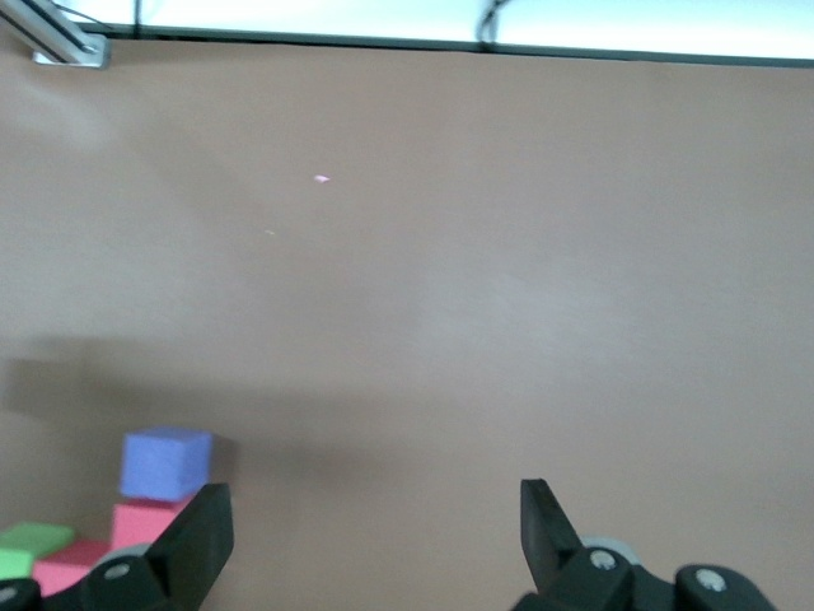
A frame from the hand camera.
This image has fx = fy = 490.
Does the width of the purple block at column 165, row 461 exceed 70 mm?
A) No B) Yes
B) Yes
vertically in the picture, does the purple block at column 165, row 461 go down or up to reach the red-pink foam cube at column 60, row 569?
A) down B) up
A) down
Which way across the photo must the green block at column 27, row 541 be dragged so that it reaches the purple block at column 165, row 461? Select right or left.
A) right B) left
A) right
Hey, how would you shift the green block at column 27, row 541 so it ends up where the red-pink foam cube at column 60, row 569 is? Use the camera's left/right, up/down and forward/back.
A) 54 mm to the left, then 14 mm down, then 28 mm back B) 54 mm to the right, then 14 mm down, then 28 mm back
B) 54 mm to the right, then 14 mm down, then 28 mm back
